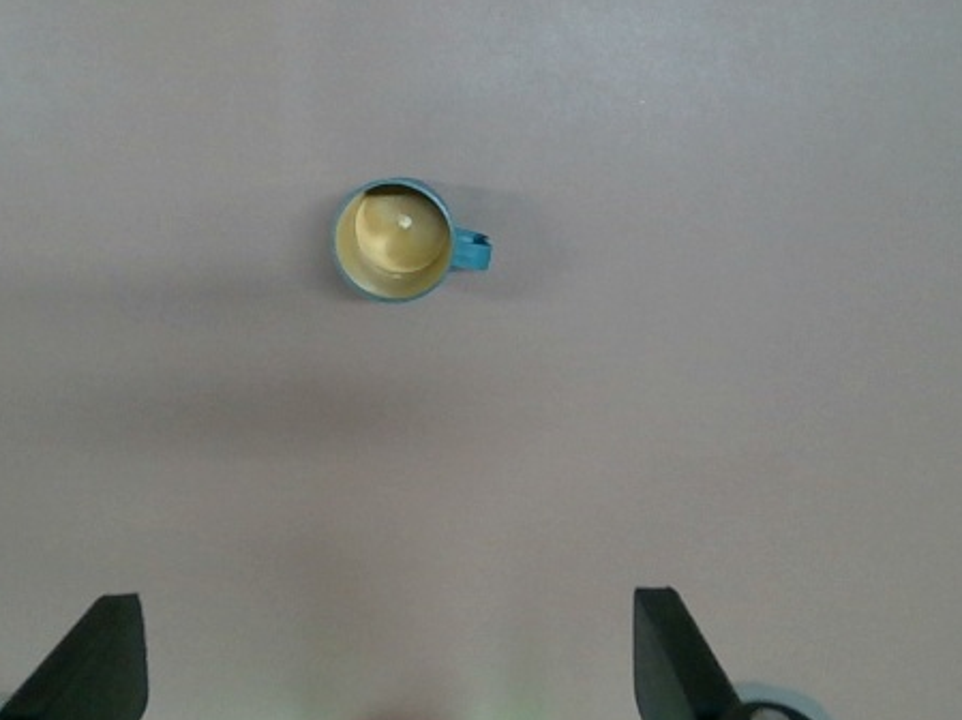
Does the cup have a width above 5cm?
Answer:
yes
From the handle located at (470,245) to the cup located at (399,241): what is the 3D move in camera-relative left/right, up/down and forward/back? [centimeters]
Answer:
5.1cm to the left, 0.7cm up and 5.0cm forward
